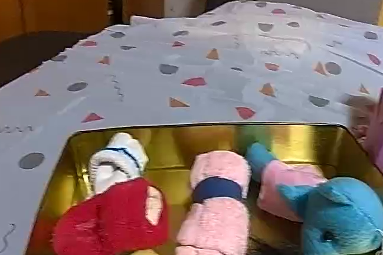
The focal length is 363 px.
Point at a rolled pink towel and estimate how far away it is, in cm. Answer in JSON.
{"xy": [217, 215], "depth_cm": 25.7}
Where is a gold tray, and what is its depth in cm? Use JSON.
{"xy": [214, 127], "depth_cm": 34.2}
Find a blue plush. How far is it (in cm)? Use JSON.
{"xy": [339, 221], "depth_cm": 24.6}
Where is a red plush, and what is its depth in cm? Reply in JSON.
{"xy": [112, 221], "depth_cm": 23.2}
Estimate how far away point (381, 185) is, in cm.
28.9
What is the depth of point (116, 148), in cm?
29.7
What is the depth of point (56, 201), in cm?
27.4
